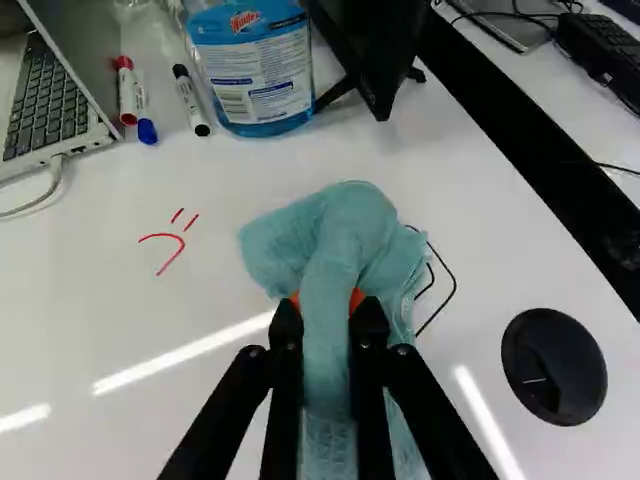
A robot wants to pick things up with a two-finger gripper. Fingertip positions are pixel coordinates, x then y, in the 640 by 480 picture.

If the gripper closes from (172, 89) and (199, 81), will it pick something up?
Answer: Yes

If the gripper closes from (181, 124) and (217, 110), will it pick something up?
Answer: No

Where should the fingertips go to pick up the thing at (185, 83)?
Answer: [[174, 97], [202, 90]]

